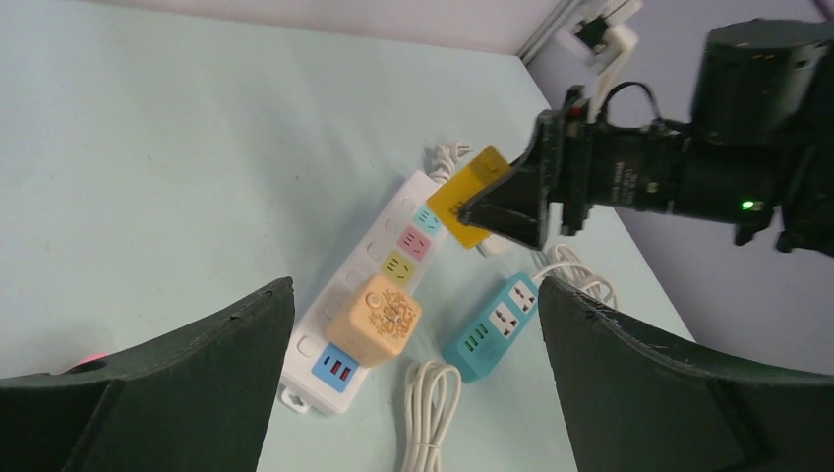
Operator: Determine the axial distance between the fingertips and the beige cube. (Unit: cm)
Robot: 8.6 cm.
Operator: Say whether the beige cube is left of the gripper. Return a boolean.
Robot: True
